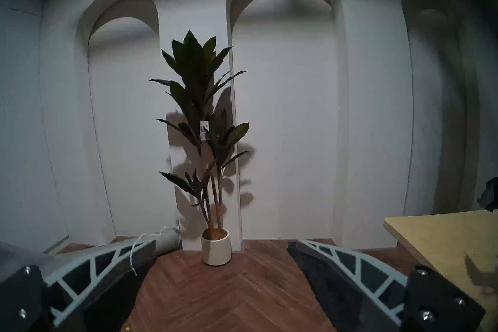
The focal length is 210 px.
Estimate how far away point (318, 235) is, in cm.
178.5
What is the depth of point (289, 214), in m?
1.772
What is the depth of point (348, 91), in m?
1.318
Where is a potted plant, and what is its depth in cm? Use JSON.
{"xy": [196, 63], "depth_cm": 110.8}
